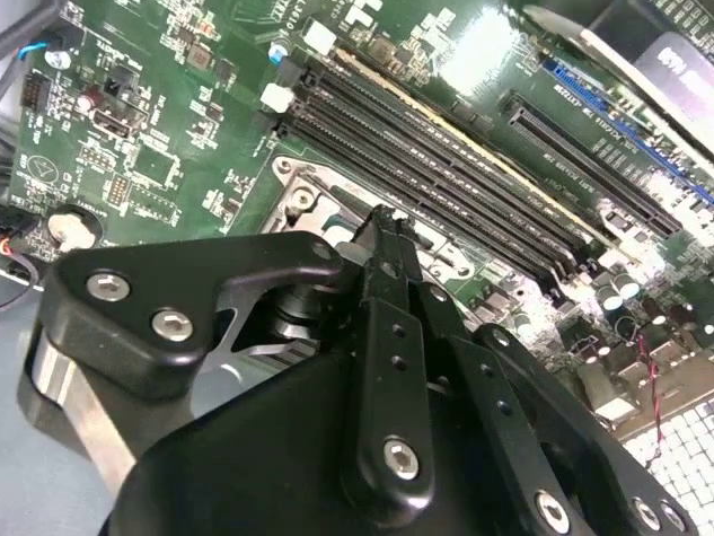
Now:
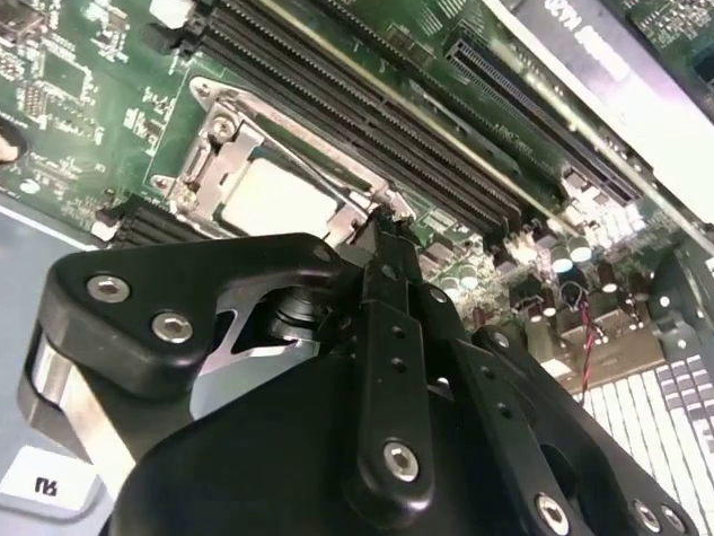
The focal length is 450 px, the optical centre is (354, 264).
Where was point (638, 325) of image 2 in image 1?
[690, 354]
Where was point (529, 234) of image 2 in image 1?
[585, 273]
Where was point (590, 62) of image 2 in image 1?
[691, 97]
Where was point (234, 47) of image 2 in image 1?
[317, 128]
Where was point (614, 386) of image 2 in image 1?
[682, 417]
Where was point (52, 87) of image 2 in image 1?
[139, 176]
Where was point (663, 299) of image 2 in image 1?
[708, 327]
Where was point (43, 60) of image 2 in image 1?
[137, 152]
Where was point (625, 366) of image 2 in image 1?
[689, 395]
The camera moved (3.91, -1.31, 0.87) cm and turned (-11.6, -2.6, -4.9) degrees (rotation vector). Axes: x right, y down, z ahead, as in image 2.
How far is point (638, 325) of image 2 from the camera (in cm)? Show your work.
Match in image 1: (690, 354)
Lens distortion: small
Corrected for the turn = (690, 354) rotated by (11.6, 2.6, 4.9) degrees = (708, 293)
Disparity in x = 708 − 638 = 70 px
Pixels from centre = 708 − 354 = 354 px
Depth = (focal length × move right − pixels from centre × move ahead) ÷ disparity = (450 × 3.91 − 354 × 0.87) ÷ 70 = (1759.5 − 307.98) ÷ 70 = 1451.52 ÷ 70 = 20.7 cm
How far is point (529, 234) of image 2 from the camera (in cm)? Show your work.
Match in image 1: (585, 273)
Lens distortion: small
Corrected for the turn = (585, 273) rotated by (11.6, 2.6, 4.9) degrees = (617, 202)
Disparity in x = 617 − 529 = 88 px
Pixels from centre = 617 − 354 = 263 px
Depth = (focal length × move right − pixels from centre × move ahead) ÷ disparity = (450 × 3.91 − 263 × 0.87) ÷ 88 = (1759.5 − 228.81) ÷ 88 = 1530.69 ÷ 88 = 17.4 cm
